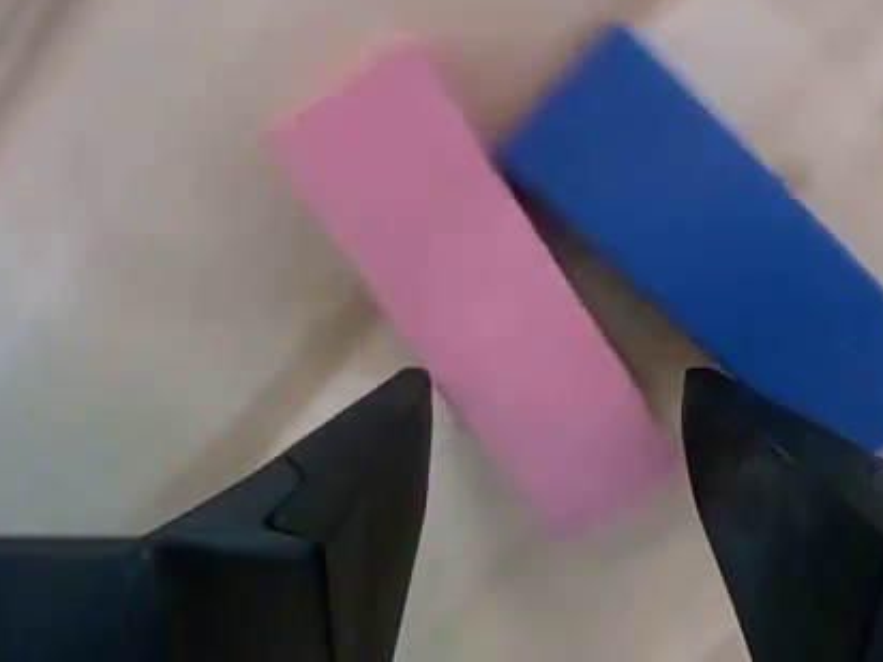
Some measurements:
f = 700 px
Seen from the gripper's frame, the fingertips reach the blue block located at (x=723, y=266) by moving 1.9 cm to the right, 2.6 cm up and 0.9 cm back.
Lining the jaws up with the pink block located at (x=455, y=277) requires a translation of 1.6 cm to the left and 2.4 cm up.
